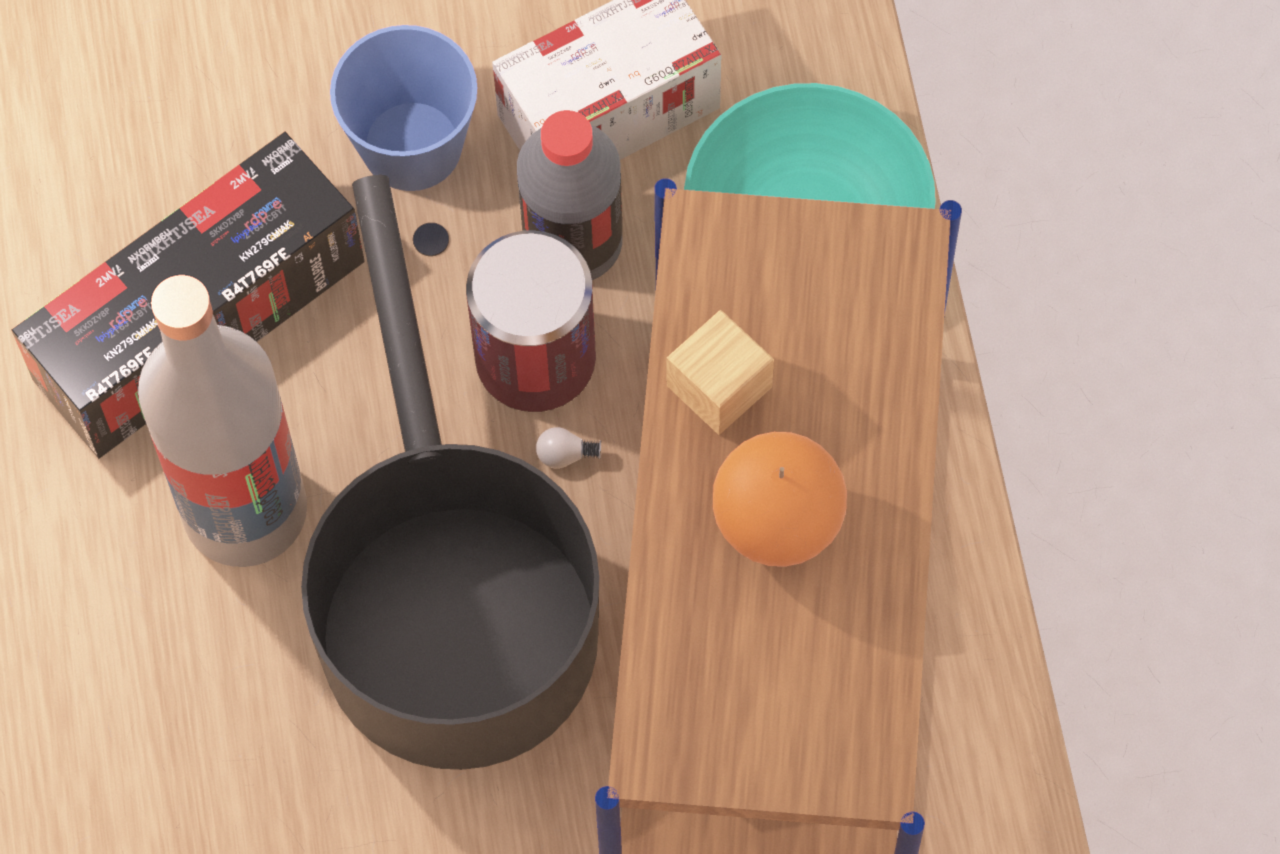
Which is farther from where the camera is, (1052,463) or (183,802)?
(1052,463)

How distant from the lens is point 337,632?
2126mm

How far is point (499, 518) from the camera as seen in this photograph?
2.15m

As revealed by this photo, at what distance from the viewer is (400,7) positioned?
2291mm

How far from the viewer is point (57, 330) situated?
2.12m

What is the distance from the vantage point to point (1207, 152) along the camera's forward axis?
2.97 metres

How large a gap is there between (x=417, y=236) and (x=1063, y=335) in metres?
0.83

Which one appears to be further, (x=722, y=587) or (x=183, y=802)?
(x=183, y=802)

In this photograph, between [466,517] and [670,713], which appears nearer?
[670,713]

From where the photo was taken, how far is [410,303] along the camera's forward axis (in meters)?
2.10

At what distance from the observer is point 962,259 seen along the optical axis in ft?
9.63

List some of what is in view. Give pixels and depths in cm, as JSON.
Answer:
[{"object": "box", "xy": [614, 74], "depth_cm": 218.9}, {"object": "bulb", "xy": [564, 448], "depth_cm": 214.9}]

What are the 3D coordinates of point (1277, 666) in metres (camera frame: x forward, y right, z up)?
(2.798, 0.498, -0.187)

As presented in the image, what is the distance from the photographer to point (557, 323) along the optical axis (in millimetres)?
2085

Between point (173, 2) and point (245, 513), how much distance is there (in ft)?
1.31

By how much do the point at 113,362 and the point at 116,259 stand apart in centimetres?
6.7

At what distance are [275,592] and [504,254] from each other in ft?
0.81

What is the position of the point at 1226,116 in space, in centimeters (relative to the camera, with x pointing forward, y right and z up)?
(298.2, 48.8, 25.8)
